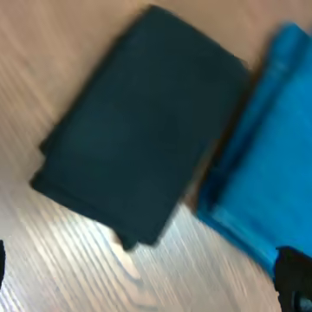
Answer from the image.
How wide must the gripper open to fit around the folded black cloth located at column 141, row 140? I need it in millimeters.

Just about 143 millimeters.

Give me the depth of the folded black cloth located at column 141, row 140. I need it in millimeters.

The depth is 285 millimeters.

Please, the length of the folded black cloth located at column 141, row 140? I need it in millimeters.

Probably 231 millimeters.

